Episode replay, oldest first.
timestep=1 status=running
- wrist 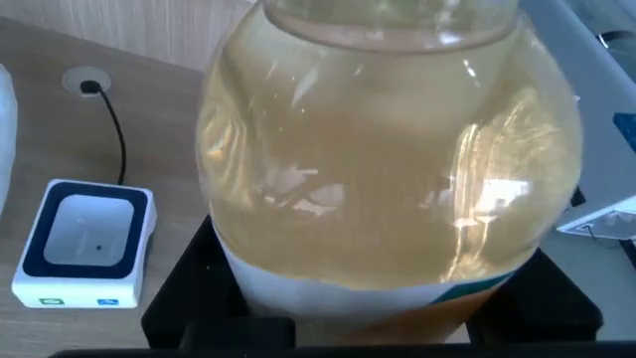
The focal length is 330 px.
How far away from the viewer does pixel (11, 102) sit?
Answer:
326 mm
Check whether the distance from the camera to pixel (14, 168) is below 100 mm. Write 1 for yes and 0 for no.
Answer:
0
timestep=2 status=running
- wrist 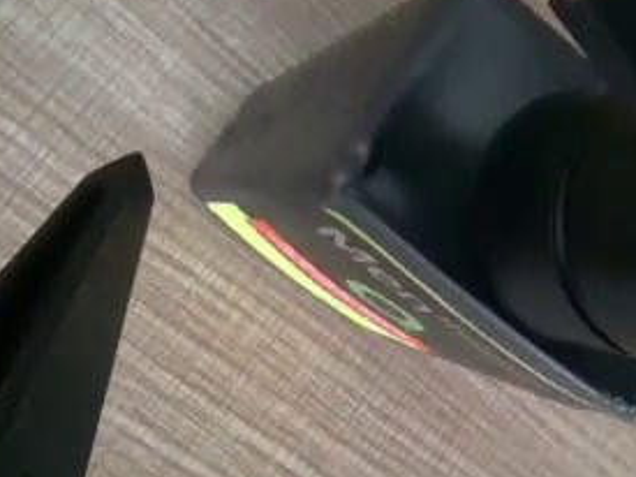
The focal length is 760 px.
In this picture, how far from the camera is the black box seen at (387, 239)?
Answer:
94 mm
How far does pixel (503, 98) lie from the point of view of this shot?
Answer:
97 mm
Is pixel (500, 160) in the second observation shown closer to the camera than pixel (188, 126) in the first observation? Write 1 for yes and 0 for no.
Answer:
1
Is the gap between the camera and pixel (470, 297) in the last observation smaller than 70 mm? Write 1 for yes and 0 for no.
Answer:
0
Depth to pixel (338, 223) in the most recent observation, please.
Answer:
99 mm
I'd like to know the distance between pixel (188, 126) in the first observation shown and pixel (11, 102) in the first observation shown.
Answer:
186 mm
